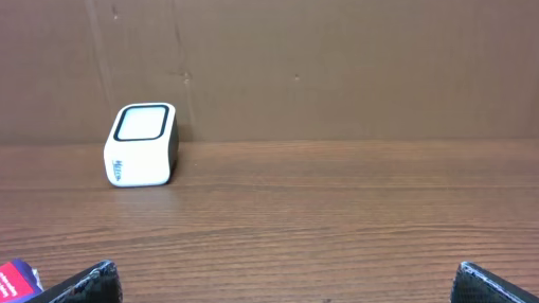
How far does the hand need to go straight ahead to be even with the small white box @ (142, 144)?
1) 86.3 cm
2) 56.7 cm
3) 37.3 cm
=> 3) 37.3 cm
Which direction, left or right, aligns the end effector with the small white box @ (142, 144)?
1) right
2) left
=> 2) left
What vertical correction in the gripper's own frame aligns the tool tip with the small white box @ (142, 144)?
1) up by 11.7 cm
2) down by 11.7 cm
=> 2) down by 11.7 cm
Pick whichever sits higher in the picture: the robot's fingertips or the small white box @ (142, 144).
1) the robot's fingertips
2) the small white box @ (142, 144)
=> 2) the small white box @ (142, 144)
